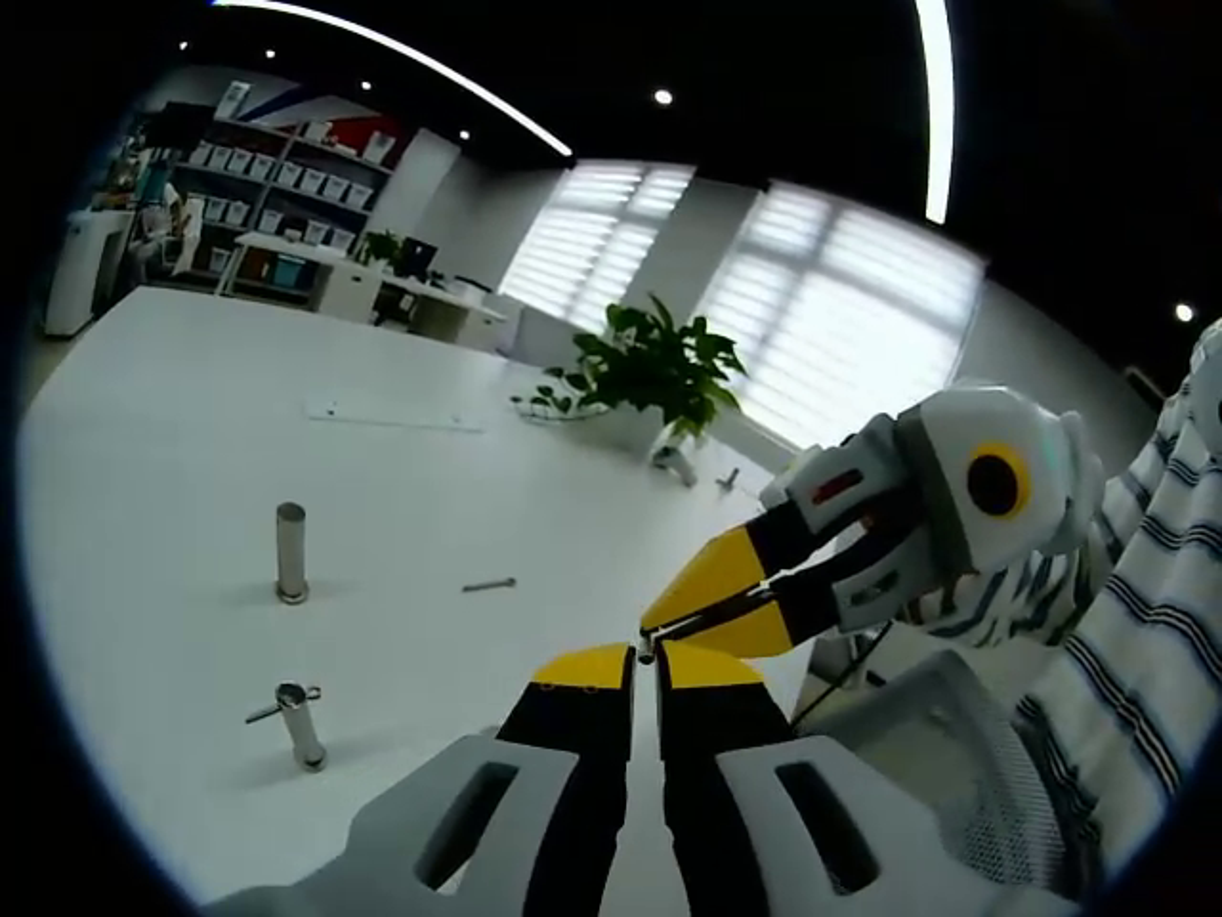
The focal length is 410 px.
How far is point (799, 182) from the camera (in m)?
2.266
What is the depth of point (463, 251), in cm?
450.2
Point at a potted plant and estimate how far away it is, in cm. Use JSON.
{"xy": [655, 377], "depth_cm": 89.3}
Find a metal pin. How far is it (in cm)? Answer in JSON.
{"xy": [291, 514], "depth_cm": 16.5}
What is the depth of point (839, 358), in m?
2.214
